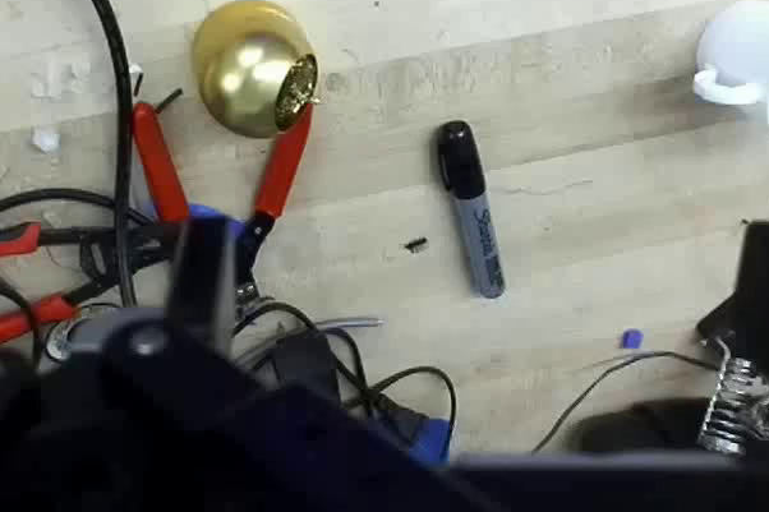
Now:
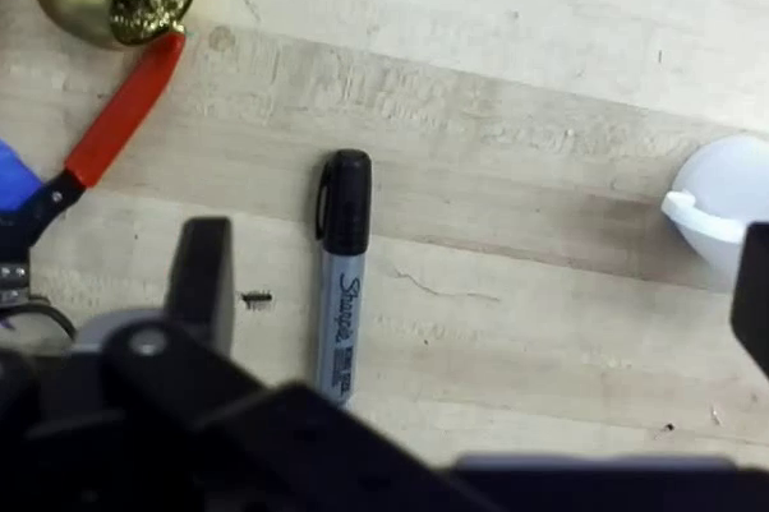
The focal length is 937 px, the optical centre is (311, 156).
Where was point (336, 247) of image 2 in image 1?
[463, 194]
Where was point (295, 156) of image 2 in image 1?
[413, 139]
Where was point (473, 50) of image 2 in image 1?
[518, 19]
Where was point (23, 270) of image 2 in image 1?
[251, 285]
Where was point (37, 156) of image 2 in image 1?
[234, 207]
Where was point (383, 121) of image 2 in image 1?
[468, 93]
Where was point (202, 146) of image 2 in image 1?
[345, 157]
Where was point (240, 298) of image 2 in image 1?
[404, 247]
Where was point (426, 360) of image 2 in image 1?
[550, 240]
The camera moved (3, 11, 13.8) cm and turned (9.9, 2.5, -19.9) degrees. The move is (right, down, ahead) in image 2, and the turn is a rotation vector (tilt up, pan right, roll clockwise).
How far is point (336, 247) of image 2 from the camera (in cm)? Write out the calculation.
Same point in image 1: (463, 194)
Lens distortion: small
Corrected for the turn = (463, 194) rotated by (-9.9, -2.5, 19.9) degrees = (375, 399)
Parallax in y = 399 - 247 = 152 px
Pixels from centre = 399 - 156 = 243 px
Depth = (focal length * move down - pixels from centre * move ahead) / parallax = (937 * 11 - 243 * 13.8) / 152 = (10307 - 3353.4) / 152 = 6953.6 / 152 = 45.7 cm
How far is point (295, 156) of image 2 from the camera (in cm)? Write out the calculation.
Same point in image 1: (413, 139)
Lens distortion: small
Corrected for the turn = (413, 139) rotated by (-9.9, -2.5, 19.9) degrees = (345, 328)
Parallax in y = 328 - 156 = 172 px
Pixels from centre = 328 - 156 = 172 px
Depth = (focal length * move down - pixels from centre * move ahead) / parallax = (937 * 11 - 172 * 13.8) / 172 = (10307 - 2373.6) / 172 = 7933.4 / 172 = 46.1 cm
